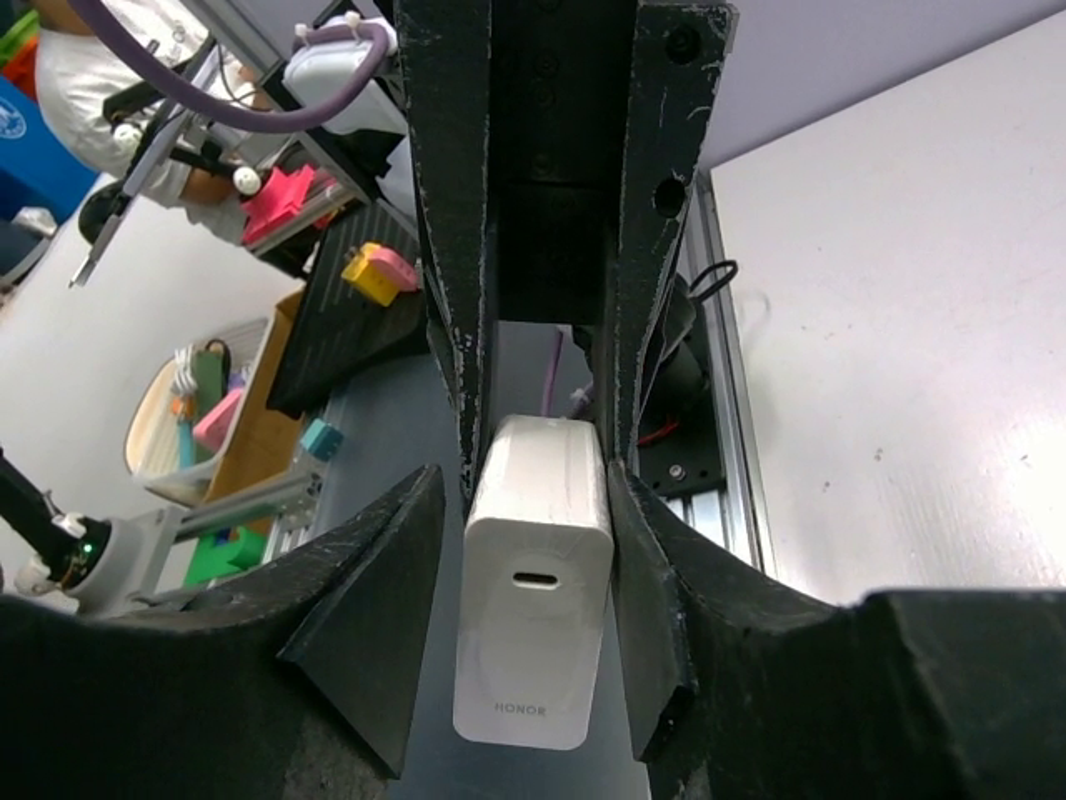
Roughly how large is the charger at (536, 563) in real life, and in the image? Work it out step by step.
Actual size ~ 7.3 cm
Endpoints: (518, 746), (551, 419)
Apparent size = sqrt((551 - 518)**2 + (746 - 419)**2) = 329 px
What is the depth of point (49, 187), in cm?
217.7
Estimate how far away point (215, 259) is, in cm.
200.7
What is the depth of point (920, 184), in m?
0.562
